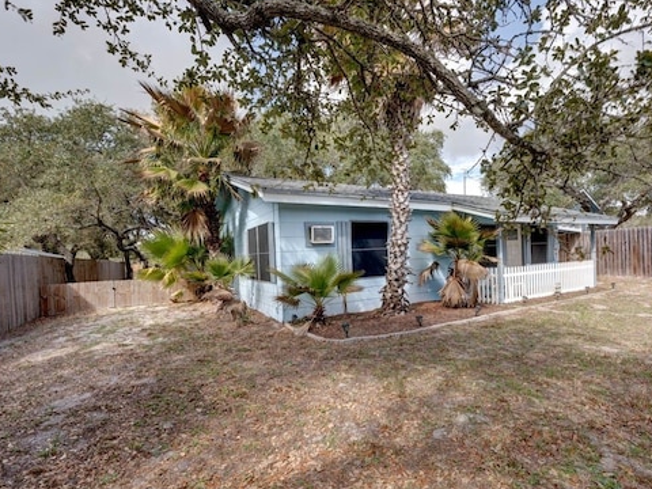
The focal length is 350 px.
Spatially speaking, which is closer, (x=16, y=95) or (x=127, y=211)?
(x=16, y=95)

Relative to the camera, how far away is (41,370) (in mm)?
5457

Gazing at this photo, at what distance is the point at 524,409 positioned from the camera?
10.4 feet

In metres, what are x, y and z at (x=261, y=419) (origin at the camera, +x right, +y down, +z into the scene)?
(-0.62, 1.73, 3.43)

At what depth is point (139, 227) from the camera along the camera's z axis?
1693cm

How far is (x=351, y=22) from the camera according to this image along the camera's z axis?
2803 millimetres

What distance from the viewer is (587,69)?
243 cm

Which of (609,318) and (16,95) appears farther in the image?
(609,318)

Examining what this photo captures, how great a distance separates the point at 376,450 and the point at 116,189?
559 inches

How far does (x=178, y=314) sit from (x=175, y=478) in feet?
24.3

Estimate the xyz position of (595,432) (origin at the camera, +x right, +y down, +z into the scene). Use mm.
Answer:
(2337, 1628, 2736)

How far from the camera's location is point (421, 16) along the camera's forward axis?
3.79 meters

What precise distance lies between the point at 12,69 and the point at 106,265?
16.9 m

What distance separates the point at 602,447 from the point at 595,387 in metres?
1.24

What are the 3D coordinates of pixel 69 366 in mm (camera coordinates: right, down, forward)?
(-3803, 1847, 5553)

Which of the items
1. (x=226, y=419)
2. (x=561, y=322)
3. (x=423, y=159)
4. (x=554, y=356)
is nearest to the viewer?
(x=226, y=419)

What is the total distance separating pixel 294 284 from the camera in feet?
22.4

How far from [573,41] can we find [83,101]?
16.2 m

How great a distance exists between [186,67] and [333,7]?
2.13m

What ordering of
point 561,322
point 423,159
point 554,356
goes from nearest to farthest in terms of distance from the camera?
point 554,356, point 561,322, point 423,159

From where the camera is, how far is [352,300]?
8316 millimetres

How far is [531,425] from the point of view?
114 inches

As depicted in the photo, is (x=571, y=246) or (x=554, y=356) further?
(x=571, y=246)
